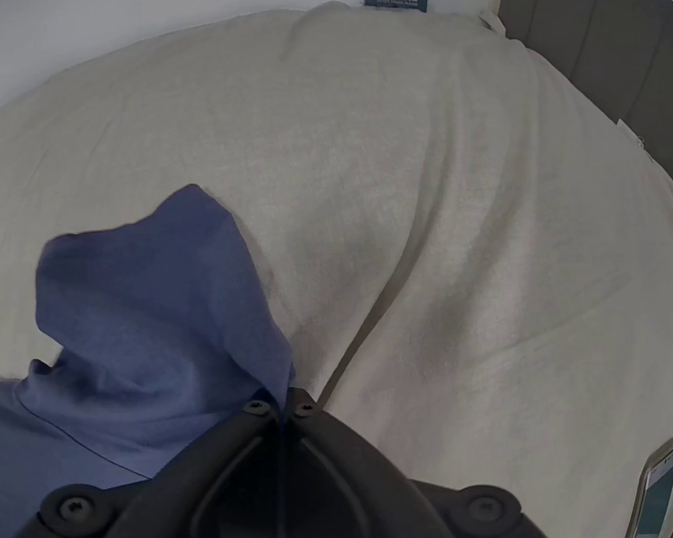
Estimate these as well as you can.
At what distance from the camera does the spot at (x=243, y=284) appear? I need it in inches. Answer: about 5.8 inches
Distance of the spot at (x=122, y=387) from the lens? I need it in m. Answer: about 0.121 meters
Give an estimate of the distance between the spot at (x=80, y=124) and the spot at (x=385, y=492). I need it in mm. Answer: about 463 millimeters
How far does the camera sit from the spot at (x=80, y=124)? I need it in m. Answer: about 0.249 meters
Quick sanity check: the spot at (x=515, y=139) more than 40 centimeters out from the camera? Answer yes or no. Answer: no
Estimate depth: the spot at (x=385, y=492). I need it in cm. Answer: about 5.4 centimeters
